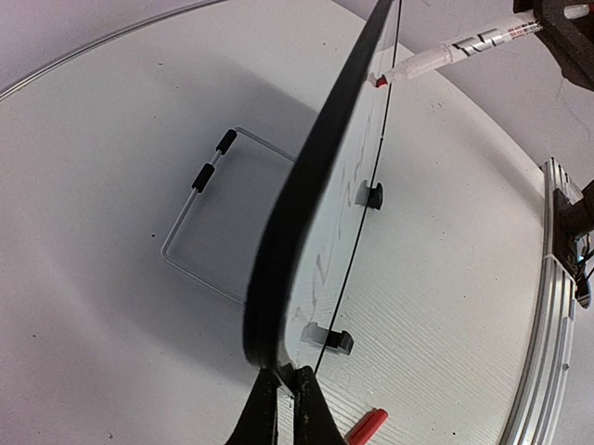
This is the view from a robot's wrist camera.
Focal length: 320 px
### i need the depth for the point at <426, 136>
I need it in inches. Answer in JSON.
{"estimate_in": 16.9}

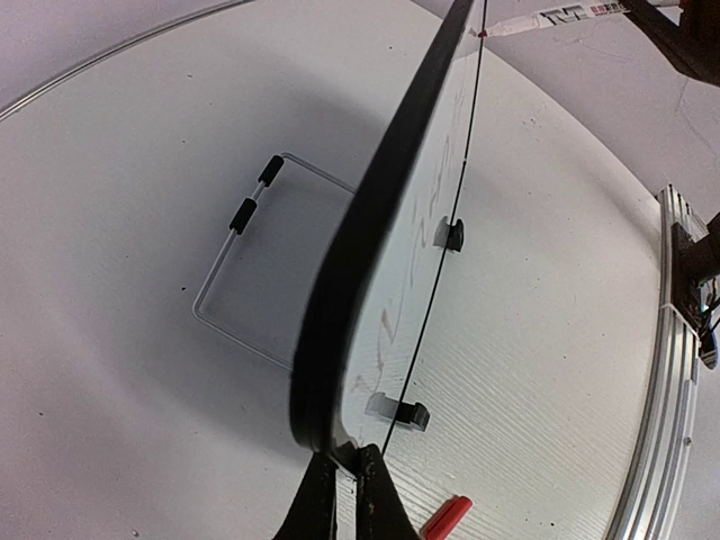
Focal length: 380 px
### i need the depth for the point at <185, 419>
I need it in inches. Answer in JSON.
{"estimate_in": 8.2}

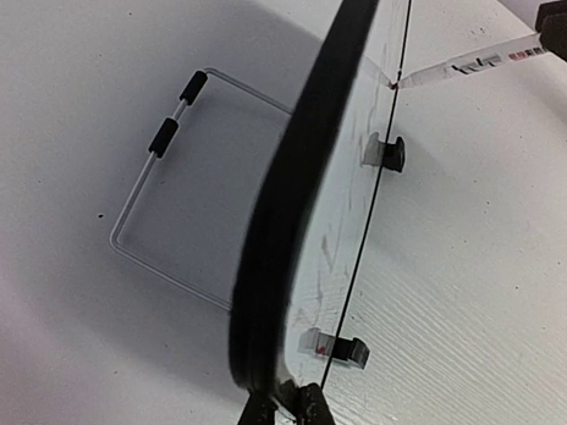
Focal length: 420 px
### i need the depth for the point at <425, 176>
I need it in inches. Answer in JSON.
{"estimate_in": 13.1}

